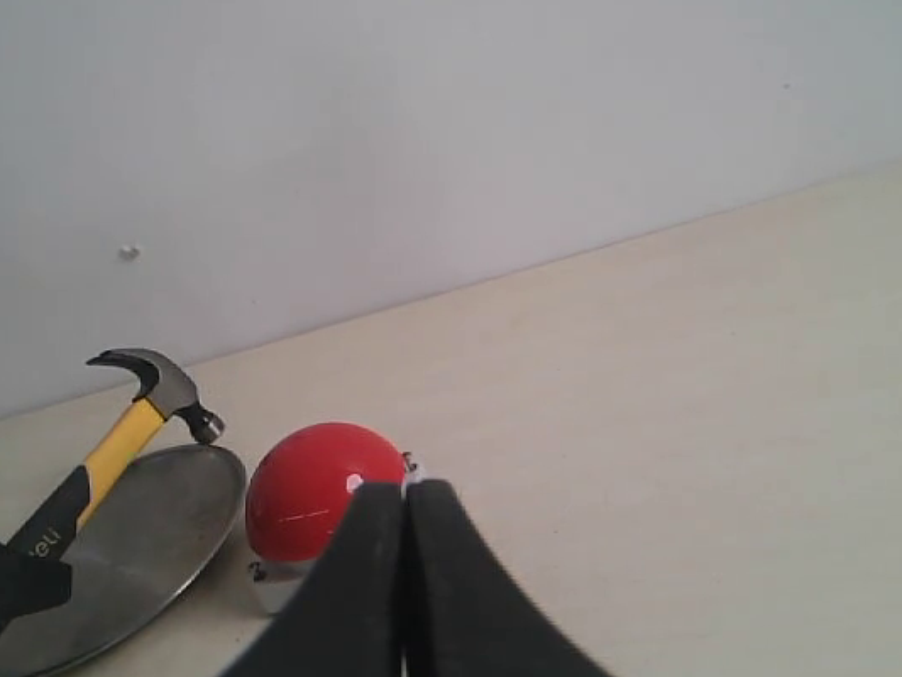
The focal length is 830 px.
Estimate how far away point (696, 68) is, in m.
0.600
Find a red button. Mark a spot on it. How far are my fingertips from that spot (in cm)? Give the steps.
Where the fingertips would meet: pixel (406, 545), depth ≈ 12.0 cm
Red button: pixel (313, 488), depth ≈ 42.6 cm
Ahead = object depth − fingertip depth = 42.6 − 12.0 = 30.6 cm
Right of the fingertips ≈ -4.3 cm
Down from the fingertips ≈ 5.7 cm
Straight-line distance = √(ahead² + right² + down²) = √(30.6² + (-4.3)² + 5.7²) = 31.4 cm
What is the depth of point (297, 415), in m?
0.638
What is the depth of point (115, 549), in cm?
56.7
